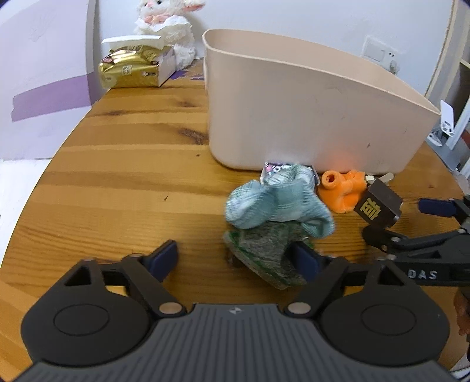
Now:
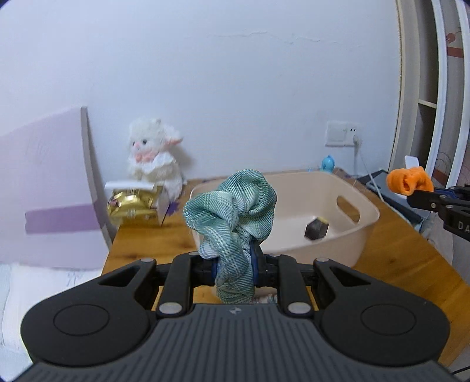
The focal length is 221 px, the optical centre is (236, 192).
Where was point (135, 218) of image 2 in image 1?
[131, 75]
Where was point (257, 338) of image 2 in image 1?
on the gripper
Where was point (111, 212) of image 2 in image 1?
[104, 69]
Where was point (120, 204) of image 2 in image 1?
[116, 61]
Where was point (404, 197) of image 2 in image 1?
[433, 140]
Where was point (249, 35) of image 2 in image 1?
out of view
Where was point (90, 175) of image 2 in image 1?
[90, 45]
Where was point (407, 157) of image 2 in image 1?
[442, 102]
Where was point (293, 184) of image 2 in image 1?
[331, 60]
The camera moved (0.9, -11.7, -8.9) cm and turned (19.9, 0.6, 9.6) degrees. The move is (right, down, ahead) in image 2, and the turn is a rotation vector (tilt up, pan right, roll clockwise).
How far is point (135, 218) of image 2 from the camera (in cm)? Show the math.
Match in image 1: (131, 75)
Lens distortion: too large to triangulate
Depth by eye ≈ 47.4 cm
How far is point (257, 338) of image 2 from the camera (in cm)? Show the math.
Match in image 1: it moves with the camera, so can't triangulate
Depth by eye ≈ 4.8 cm
